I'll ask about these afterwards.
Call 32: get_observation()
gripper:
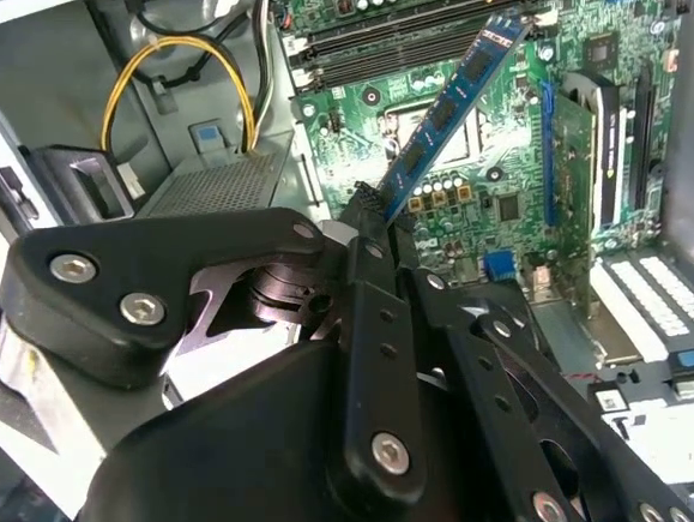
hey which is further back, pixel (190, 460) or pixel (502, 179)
pixel (502, 179)

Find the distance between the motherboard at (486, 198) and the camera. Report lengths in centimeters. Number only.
35.0

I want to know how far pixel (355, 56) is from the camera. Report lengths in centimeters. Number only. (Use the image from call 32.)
29.7

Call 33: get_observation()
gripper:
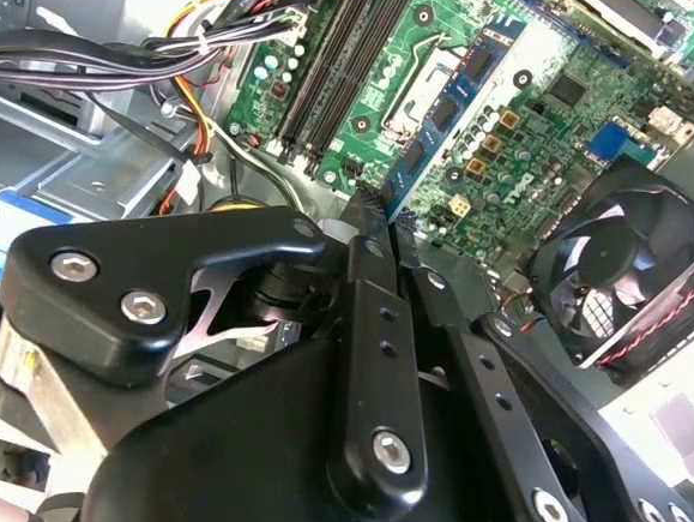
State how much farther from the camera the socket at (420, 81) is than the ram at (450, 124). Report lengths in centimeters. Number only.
14.8

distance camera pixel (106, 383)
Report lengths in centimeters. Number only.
7.0

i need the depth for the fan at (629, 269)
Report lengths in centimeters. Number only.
23.9

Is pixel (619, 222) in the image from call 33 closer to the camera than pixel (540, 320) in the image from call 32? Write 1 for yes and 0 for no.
1

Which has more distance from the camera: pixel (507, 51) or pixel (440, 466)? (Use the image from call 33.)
pixel (507, 51)

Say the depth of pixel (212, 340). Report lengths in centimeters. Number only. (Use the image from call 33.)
9.9

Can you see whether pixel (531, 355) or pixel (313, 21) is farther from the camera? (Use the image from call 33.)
pixel (313, 21)

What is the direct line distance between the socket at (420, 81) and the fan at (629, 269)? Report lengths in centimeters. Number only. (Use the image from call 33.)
16.2

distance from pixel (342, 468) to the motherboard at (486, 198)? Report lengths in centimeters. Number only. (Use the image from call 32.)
31.5

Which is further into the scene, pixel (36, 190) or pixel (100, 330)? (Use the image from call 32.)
pixel (36, 190)

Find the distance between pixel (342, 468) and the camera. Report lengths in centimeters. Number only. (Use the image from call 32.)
6.1

